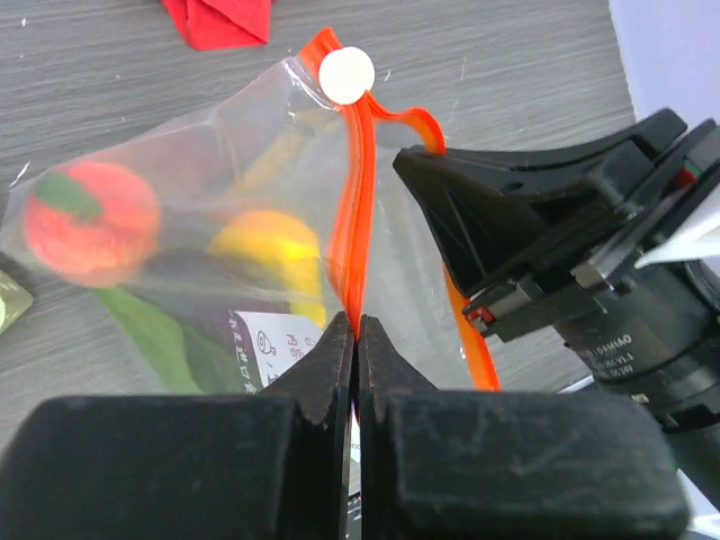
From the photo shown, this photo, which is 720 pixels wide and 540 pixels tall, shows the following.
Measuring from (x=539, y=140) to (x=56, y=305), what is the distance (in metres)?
0.52

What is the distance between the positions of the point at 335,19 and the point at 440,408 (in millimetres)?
482

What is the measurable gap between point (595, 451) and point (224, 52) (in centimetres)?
45.2

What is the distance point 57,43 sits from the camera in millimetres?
361

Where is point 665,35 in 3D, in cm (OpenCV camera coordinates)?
(38.0, -29.5, 54.4)

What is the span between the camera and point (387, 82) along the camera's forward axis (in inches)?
17.89

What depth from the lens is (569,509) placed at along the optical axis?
2.9 centimetres

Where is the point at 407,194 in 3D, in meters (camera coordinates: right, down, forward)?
(0.049, -0.081, 0.460)

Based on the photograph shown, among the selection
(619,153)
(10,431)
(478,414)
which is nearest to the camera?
(478,414)

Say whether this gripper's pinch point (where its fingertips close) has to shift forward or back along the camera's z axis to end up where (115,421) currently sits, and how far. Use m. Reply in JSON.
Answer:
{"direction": "back", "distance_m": 0.117}

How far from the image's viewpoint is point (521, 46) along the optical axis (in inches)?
20.02

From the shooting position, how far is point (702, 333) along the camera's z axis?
0.15 meters

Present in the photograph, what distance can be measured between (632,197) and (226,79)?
1.233 ft

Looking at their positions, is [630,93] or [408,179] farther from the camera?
[630,93]

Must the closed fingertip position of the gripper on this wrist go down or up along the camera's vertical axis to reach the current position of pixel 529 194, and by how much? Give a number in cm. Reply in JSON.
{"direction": "up", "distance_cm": 4.4}

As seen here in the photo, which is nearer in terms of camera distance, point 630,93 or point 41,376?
point 41,376

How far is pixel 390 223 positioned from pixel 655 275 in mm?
318

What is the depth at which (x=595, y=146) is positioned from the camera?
15.6 centimetres

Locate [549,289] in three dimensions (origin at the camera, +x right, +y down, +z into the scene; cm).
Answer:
(7.1, 0.7, 16.5)

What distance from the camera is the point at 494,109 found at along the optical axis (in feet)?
1.63

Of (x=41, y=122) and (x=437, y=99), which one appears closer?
(x=41, y=122)

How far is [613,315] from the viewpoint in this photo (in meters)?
0.15

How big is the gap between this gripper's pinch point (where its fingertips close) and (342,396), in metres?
0.07

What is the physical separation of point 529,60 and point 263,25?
1.012ft

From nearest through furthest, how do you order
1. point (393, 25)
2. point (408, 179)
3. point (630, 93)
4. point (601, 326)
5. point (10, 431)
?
point (601, 326)
point (408, 179)
point (10, 431)
point (393, 25)
point (630, 93)

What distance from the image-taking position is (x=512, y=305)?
0.17 metres

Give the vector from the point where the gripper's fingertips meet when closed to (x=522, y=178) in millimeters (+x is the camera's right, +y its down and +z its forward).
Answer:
(65, -53, 22)
